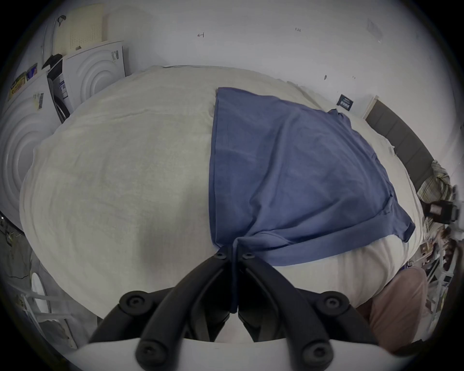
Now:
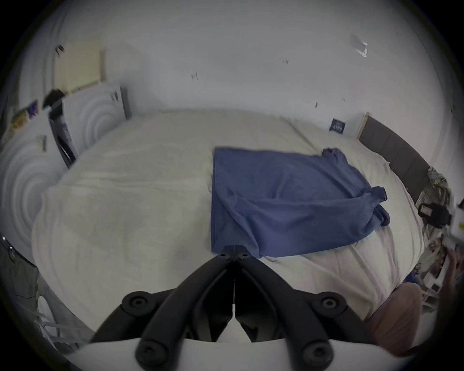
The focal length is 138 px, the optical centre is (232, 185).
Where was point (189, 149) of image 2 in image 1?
[190, 87]
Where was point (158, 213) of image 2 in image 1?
[148, 132]
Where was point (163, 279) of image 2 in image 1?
[137, 198]
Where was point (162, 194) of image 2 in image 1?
[155, 117]
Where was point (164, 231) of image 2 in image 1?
[151, 146]
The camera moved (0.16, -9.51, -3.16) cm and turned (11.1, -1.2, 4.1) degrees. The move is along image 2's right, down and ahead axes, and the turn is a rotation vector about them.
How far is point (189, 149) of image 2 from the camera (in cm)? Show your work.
Same point in image 1: (190, 87)
Lens distortion: too large to triangulate
Depth by eye ≈ 40.4 cm
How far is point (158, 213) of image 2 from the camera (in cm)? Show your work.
Same point in image 1: (148, 132)
Lens distortion: too large to triangulate
Depth by eye ≈ 24.0 cm
